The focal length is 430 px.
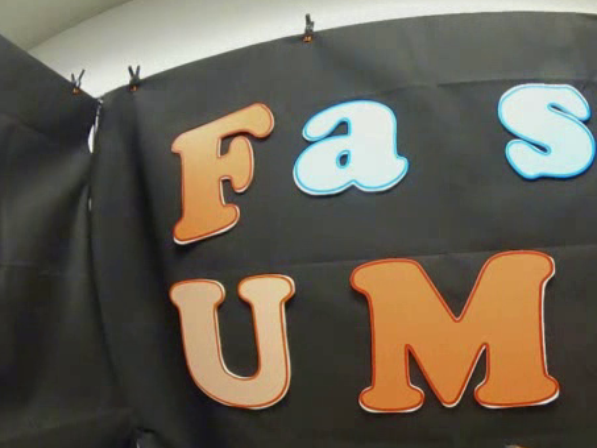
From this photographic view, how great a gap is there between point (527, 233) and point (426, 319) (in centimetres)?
25.0

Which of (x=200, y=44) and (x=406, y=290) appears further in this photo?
(x=200, y=44)

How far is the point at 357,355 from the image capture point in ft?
2.417

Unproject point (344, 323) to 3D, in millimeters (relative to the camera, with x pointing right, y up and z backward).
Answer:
(83, -210, -762)

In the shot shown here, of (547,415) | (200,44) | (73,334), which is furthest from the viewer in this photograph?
(200,44)

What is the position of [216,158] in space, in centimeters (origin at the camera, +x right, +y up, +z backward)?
(-20.0, 17.8, -99.3)

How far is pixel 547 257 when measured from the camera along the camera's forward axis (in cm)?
62.1

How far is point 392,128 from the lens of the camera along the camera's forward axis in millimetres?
827

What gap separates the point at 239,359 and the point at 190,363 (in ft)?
0.492

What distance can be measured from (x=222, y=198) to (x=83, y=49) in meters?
1.353

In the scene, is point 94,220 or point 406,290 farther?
point 94,220

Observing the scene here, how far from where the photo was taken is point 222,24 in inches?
54.01

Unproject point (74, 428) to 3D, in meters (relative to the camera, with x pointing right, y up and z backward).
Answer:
(-0.548, -0.490, -0.763)

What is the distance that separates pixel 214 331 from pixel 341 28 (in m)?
0.889

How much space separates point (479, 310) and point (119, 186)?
3.182 feet

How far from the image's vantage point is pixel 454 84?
2.635 feet

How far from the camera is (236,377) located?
85.8cm

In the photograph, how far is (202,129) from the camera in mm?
1041

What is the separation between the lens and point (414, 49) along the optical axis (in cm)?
86.8

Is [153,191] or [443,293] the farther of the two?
[153,191]

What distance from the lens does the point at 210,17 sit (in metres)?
1.399

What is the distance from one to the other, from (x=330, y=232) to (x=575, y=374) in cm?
54.9

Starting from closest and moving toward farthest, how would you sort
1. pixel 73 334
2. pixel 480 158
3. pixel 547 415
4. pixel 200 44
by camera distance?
pixel 547 415 < pixel 480 158 < pixel 73 334 < pixel 200 44
